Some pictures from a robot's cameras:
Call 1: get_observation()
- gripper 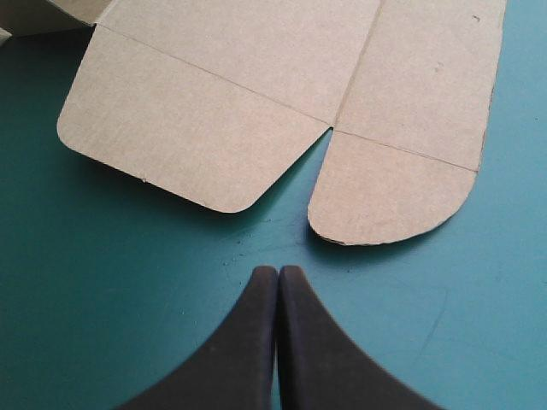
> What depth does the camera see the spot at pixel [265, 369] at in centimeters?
About 7.2cm
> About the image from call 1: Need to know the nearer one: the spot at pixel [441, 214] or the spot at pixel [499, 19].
The spot at pixel [441, 214]
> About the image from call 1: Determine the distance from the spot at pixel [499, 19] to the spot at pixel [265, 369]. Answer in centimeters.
About 38.0cm
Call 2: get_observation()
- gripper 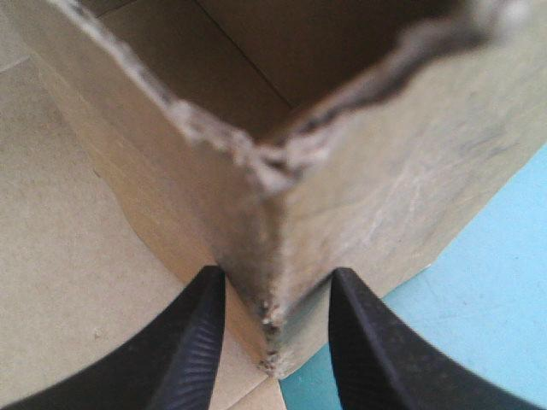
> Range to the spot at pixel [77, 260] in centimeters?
About 23.6cm
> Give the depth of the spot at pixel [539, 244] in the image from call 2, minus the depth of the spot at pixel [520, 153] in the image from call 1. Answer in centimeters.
-5.1cm
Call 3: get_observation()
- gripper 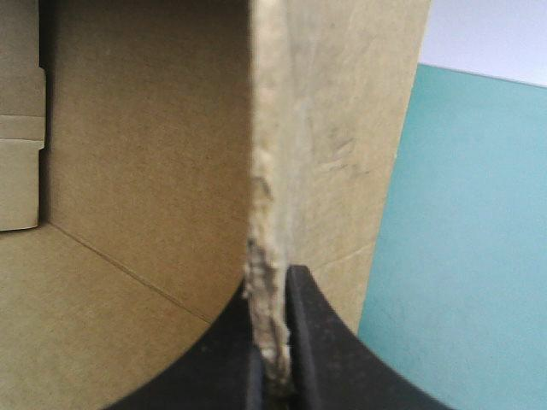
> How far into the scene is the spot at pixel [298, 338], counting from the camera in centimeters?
About 8.2cm
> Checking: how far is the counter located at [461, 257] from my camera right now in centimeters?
About 45.3cm
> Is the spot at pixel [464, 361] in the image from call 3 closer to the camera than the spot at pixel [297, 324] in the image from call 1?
No
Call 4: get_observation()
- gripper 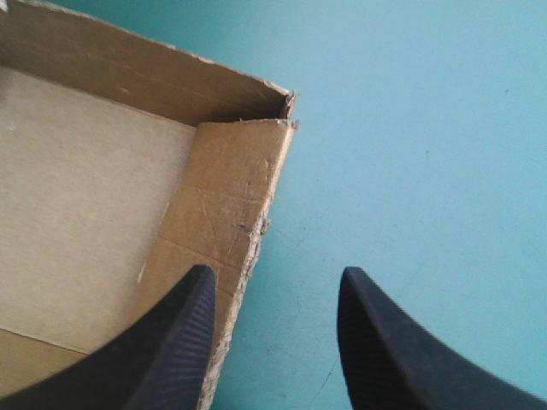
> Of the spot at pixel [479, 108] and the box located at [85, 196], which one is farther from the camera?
The spot at pixel [479, 108]
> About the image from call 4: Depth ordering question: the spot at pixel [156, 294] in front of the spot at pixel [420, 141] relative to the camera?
Yes
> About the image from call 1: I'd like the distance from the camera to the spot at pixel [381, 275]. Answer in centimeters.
About 24.2cm
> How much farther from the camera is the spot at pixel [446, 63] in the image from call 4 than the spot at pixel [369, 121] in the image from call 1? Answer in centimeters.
6.6cm
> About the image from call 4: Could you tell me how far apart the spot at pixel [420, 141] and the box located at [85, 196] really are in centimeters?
About 26.3cm
